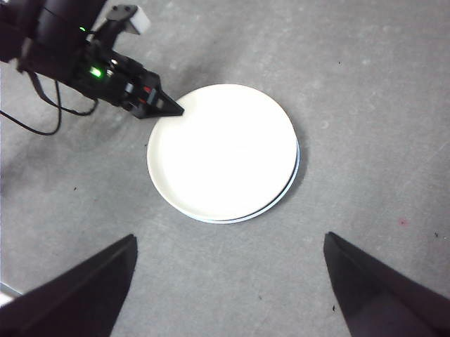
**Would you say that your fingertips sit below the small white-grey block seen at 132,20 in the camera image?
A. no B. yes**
B

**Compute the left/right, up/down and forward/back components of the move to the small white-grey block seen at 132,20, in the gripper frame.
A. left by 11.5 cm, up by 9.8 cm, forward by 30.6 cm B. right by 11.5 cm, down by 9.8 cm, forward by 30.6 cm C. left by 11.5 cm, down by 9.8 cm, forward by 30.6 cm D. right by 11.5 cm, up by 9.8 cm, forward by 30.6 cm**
A

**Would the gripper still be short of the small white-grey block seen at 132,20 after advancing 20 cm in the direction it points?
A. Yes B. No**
A

